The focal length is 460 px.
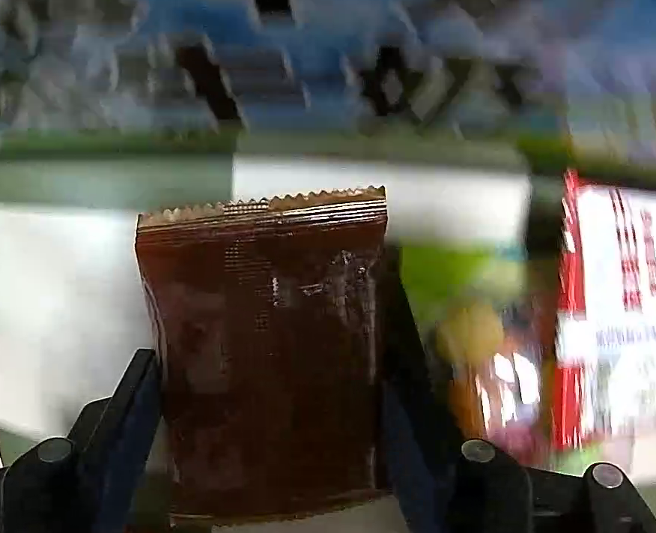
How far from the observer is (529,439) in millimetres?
104

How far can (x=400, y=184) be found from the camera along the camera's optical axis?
4.46 inches

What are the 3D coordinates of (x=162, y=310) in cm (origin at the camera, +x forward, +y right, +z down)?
(9.8, -3.7, 1.0)

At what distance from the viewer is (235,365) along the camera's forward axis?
0.099 metres

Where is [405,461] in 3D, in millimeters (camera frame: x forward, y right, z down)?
(83, 16, 37)

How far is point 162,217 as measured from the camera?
94 mm

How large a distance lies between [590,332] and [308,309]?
7.0 cm

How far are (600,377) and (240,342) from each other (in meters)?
0.090

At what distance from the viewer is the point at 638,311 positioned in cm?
9.9

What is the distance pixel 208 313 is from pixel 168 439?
0.034 meters

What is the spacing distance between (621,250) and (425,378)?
60mm

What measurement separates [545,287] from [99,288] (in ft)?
0.398

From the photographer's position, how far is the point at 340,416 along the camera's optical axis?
0.099m

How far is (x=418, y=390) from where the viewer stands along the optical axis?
0.091 m

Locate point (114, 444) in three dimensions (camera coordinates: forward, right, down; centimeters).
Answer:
(7.3, -3.8, 3.3)

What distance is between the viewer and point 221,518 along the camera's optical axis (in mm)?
101

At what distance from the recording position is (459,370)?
108mm
